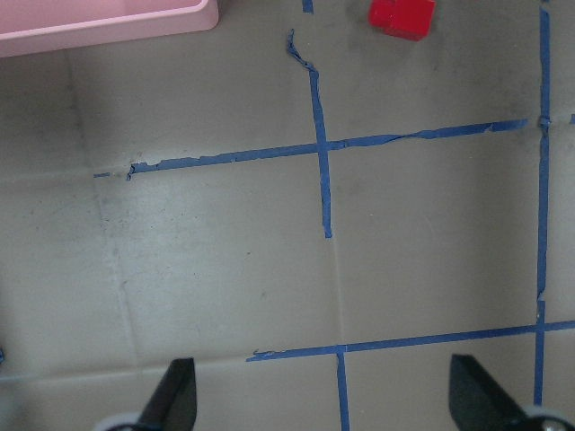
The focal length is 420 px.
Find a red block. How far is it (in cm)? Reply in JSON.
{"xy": [402, 18], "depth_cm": 39.2}
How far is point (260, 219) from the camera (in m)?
0.466
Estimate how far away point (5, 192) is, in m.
0.460
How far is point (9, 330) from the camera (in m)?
0.496
